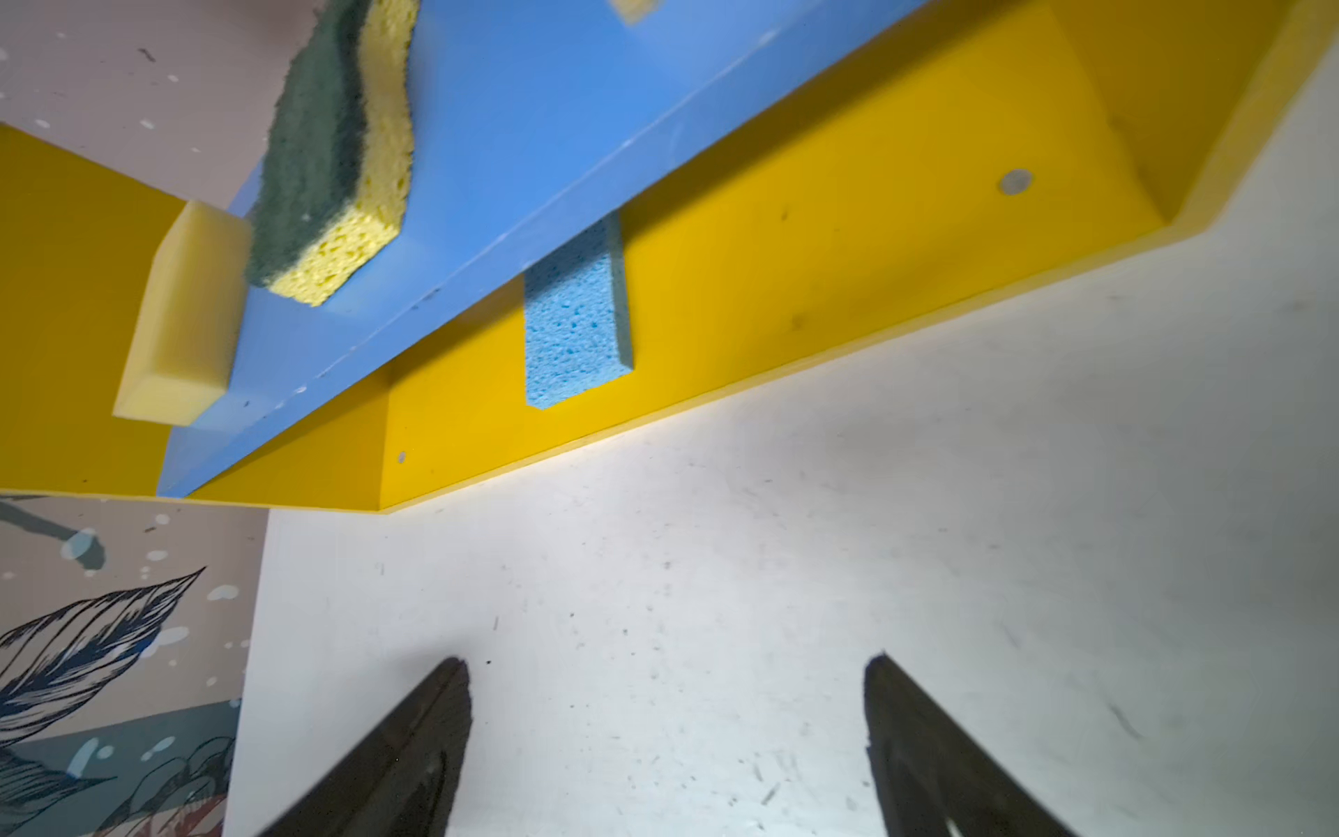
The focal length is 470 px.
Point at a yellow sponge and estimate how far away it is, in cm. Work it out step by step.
Pixel: (183, 344)
Edges: (163, 423), (220, 210)
Apparent size = sqrt((220 - 163)**2 + (423 - 210)**2) = 220 px
Physical size ~ 11.3 cm
Depth = focal length * physical size / apparent size = 470 * 11.3 / 220 = 24.1 cm
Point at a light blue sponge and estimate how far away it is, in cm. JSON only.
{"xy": [579, 338], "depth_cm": 27.3}
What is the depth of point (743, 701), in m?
0.203
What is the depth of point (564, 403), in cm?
29.0
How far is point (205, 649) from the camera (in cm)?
54.4
